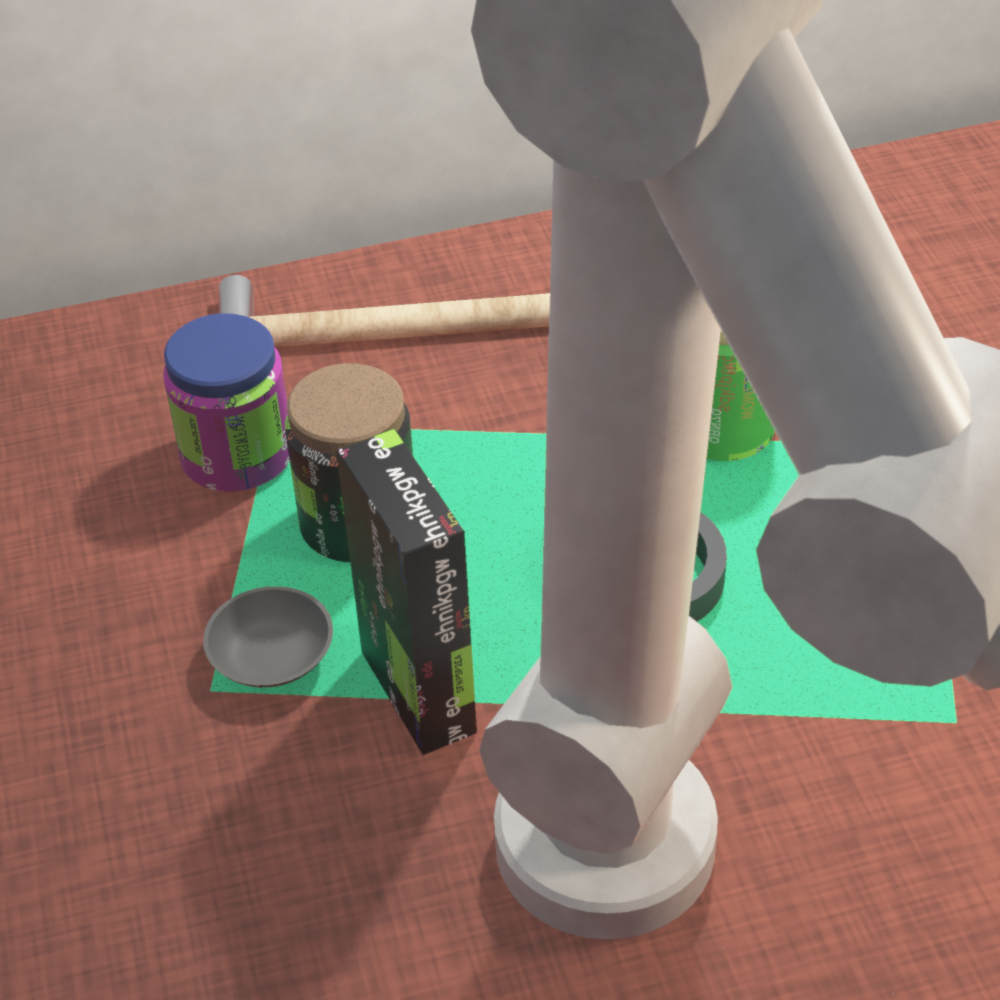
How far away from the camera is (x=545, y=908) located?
110.1 cm

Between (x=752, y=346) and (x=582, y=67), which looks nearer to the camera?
(x=582, y=67)

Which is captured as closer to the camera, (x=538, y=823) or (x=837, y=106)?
(x=538, y=823)

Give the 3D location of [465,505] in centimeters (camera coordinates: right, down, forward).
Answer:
(-2.4, 0.4, 135.3)

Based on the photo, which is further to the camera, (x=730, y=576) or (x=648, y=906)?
(x=730, y=576)

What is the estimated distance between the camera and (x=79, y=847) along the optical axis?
3.815ft

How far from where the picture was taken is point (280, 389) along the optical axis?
1.334m

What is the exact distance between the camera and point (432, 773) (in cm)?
119.3

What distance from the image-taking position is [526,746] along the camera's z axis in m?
1.023

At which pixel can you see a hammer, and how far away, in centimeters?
(387, 317), 146.2 centimeters

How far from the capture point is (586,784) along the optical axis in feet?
3.330

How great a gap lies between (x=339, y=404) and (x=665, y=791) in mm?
363

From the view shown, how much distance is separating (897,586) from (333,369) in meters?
0.601

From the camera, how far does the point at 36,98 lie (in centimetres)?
162.9

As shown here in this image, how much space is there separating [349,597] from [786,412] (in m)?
0.584

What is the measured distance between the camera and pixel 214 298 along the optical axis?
1520mm

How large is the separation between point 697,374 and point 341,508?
0.477 metres

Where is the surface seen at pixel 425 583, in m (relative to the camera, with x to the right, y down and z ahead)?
(-0.042, 0.047, 1.095)

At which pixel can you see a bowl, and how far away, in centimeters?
(268, 636), 126.9 centimeters
